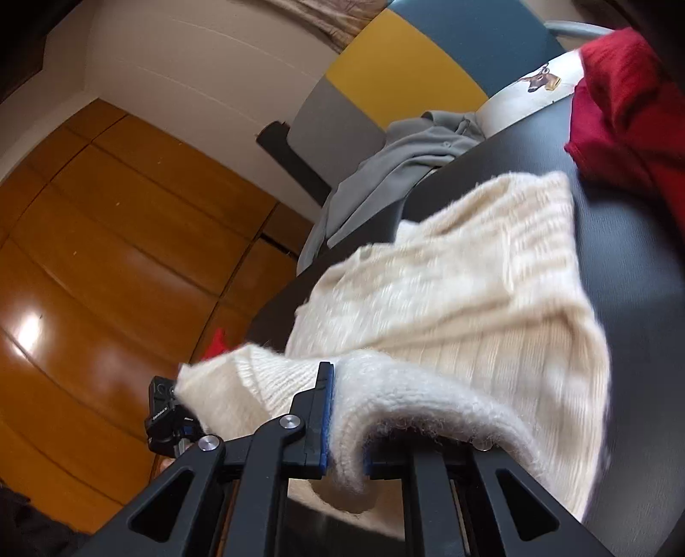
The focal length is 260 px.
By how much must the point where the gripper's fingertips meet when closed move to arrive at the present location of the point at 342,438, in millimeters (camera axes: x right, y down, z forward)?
(-1, 8, -55)

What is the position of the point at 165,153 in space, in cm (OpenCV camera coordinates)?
(-112.3, -90.1, 118.4)

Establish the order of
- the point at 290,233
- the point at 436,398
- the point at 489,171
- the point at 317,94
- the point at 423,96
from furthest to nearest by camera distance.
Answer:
1. the point at 290,233
2. the point at 317,94
3. the point at 423,96
4. the point at 489,171
5. the point at 436,398

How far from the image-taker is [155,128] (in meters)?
1.165

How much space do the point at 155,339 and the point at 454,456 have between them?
4.225 ft

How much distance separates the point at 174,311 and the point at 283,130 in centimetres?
100.6

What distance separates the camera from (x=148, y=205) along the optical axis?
3.540ft

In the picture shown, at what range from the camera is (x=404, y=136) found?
25.53 inches

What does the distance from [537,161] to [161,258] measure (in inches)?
55.70

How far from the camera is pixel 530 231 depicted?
0.465 ft

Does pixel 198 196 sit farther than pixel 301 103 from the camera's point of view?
Yes

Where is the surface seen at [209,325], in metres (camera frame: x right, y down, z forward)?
(-0.632, 0.138, 1.118)

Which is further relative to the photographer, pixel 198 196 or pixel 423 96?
pixel 198 196

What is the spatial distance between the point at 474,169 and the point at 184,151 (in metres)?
1.737

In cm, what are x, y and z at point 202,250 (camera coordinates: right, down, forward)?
(-72.4, -23.9, 119.9)

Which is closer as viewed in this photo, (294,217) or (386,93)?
(386,93)

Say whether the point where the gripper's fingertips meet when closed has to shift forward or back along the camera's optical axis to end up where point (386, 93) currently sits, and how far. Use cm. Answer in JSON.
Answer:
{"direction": "forward", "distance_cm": 55.7}

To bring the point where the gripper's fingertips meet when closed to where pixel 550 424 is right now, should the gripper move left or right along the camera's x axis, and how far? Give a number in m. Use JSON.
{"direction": "right", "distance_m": 0.096}

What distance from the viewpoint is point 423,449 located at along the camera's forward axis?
2.48 inches

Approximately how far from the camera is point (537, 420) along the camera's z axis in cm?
9.0

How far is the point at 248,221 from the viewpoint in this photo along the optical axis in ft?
4.544

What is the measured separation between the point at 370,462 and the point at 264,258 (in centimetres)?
141.4

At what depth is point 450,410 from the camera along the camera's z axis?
65mm

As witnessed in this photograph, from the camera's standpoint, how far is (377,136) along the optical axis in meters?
0.834

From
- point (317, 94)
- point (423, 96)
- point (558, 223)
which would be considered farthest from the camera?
point (317, 94)

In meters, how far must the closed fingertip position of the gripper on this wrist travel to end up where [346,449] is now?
0.057

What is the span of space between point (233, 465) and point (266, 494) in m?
0.021
